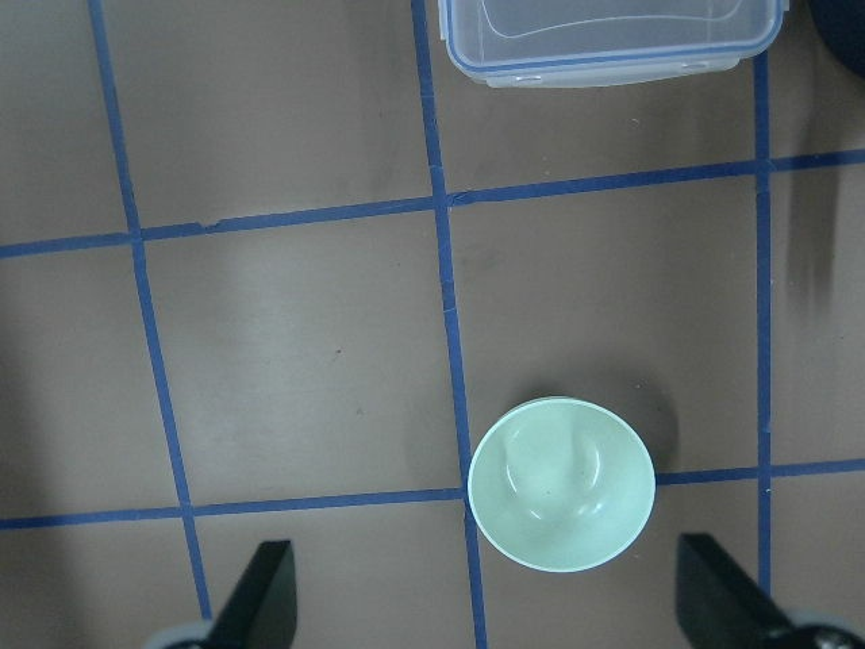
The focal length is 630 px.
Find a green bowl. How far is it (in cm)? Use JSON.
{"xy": [560, 473], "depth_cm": 51.0}
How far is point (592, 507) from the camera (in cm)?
50.1
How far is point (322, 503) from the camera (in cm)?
53.8
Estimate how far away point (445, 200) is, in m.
0.481
